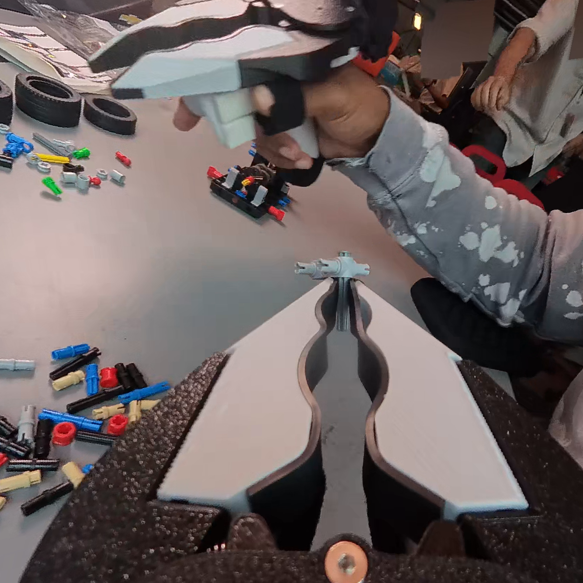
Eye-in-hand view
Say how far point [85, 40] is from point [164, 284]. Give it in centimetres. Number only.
38.0
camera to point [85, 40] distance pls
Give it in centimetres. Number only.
49.2
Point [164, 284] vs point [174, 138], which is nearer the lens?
point [164, 284]
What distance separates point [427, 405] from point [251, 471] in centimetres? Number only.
3.9
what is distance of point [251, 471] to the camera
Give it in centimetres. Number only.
6.7
